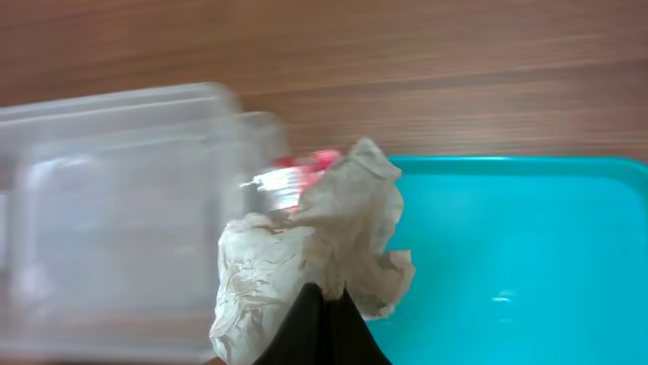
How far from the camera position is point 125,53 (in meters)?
0.375

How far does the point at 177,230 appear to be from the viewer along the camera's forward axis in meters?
0.332

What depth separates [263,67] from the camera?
0.335 metres

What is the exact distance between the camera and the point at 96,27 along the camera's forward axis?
38.8cm

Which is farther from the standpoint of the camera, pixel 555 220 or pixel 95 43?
pixel 95 43

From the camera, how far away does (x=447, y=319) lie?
27.3cm

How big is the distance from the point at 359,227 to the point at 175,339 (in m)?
0.293

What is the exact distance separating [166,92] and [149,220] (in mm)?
164

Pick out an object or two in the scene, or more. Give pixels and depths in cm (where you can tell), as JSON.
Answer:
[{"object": "crumpled white napkin", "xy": [315, 243], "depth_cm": 11.8}, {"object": "teal tray", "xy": [527, 252], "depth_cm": 26.5}, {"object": "clear plastic bin", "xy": [111, 203]}]

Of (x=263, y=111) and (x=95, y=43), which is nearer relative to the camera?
(x=263, y=111)

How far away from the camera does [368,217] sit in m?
0.127

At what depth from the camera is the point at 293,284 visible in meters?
0.115

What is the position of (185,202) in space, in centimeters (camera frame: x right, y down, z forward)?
(-14.1, 1.9, 33.3)

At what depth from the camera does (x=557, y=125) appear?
0.892ft

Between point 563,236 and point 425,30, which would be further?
point 425,30

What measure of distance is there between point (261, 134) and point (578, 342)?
0.314 meters

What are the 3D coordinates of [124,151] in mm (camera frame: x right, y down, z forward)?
(-215, -34, 350)

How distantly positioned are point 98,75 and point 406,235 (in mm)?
388
